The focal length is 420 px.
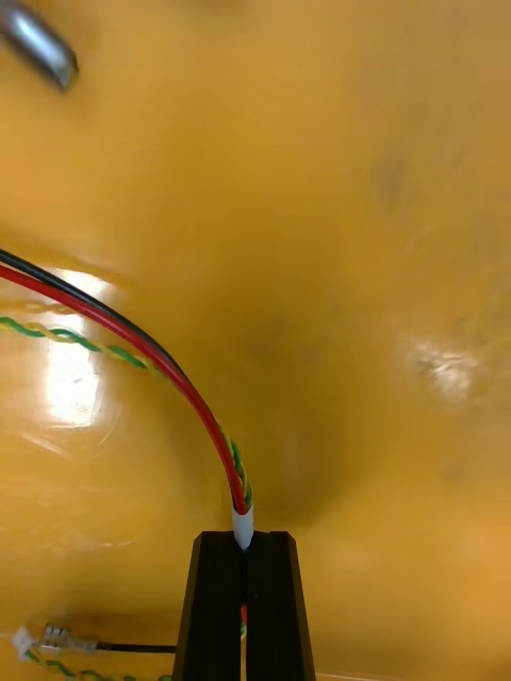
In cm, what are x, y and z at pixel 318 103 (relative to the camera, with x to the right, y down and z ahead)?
(1.1, -3.8, 6.6)

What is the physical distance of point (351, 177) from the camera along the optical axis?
0.235 feet

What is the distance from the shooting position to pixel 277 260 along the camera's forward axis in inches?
3.08

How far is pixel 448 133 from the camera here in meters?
0.069

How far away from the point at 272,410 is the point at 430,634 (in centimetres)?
11.5

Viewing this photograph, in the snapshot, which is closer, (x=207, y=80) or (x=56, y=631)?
(x=207, y=80)

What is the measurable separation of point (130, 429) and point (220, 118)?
6.7cm

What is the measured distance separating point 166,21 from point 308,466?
0.093 metres

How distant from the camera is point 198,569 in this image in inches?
3.62

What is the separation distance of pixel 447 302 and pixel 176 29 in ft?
0.220

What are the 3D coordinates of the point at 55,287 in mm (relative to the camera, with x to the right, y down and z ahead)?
(-35, -10, 78)

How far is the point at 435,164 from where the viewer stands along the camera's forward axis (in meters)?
0.071

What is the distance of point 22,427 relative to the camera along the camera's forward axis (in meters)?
0.096

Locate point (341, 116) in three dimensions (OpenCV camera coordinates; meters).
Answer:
(0.015, -0.036, 0.067)

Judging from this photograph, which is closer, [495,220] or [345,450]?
[495,220]

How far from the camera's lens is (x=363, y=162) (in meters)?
0.070

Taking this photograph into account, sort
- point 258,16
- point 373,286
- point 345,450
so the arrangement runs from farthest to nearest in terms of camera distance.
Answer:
point 345,450 → point 373,286 → point 258,16

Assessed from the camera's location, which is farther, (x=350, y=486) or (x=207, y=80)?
(x=350, y=486)

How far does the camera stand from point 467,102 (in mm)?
66

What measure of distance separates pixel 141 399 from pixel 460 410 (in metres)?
0.073

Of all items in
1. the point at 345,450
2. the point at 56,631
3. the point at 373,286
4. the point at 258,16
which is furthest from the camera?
the point at 56,631

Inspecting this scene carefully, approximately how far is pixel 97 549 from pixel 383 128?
4.88 inches

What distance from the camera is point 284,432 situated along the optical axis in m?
0.098
